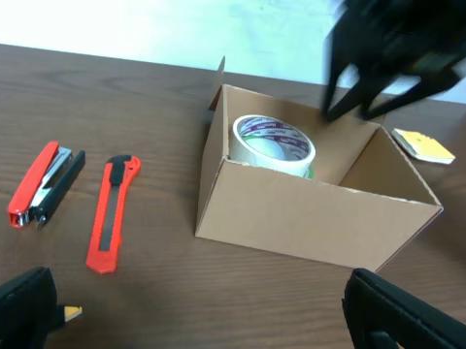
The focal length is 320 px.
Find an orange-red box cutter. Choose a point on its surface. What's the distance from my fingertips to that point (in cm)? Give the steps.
Where the fingertips would meet: pixel (194, 286), depth ≈ 9.5 cm
Orange-red box cutter: pixel (122, 166), depth ≈ 34.1 cm
Forward = object depth - fingertip depth = 34.1 - 9.5 = 24.6 cm
Right of the fingertips ≈ -8.0 cm
Down from the fingertips ≈ -4.3 cm
Total distance = √(forward² + right² + down²) = √(24.6² + (-8.0)² + (-4.3)²) = 26.2 cm
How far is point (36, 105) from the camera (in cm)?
40.3
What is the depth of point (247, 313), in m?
0.254
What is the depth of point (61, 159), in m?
0.315
